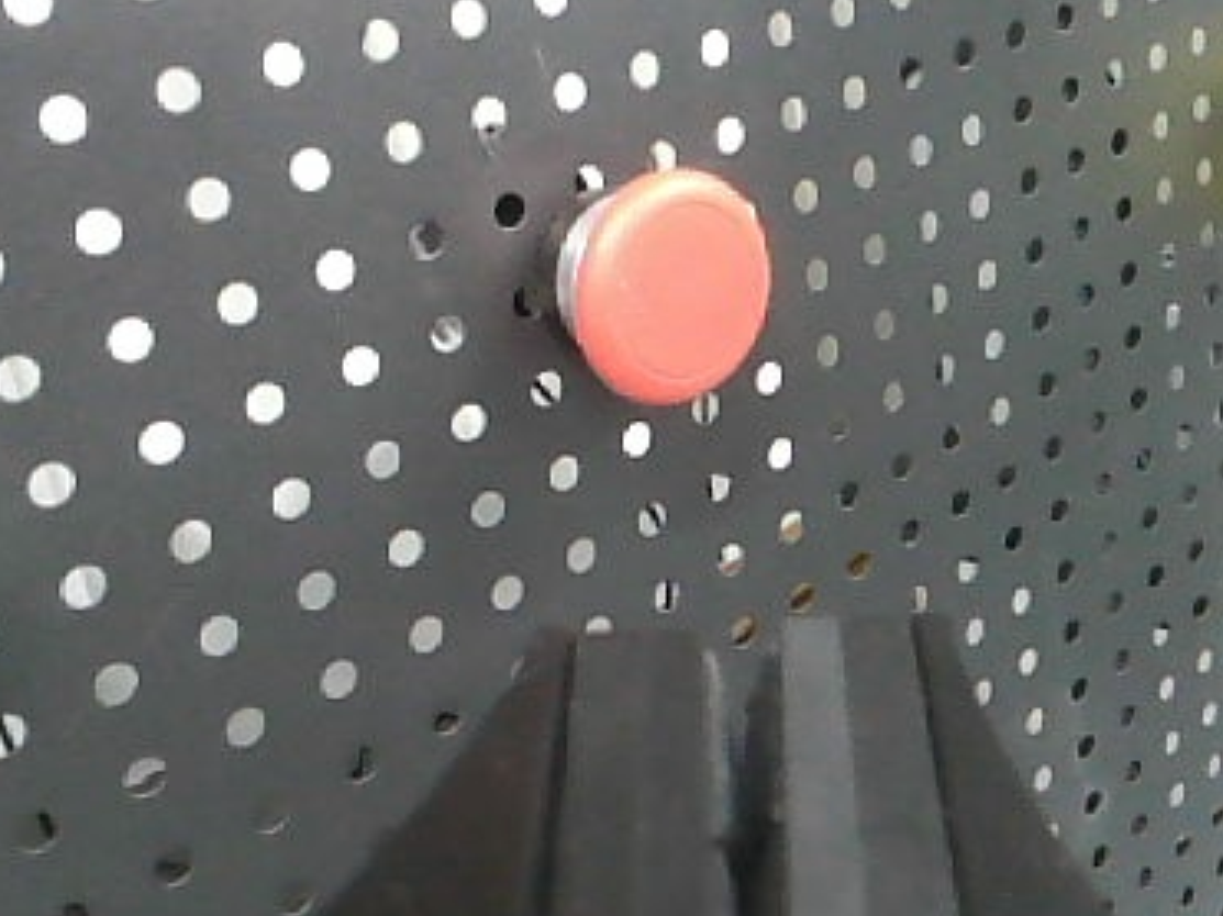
<question>How wide is the smaller collared red button where the fingers would close on it in cm? Number only.</question>
<answer>3.6</answer>
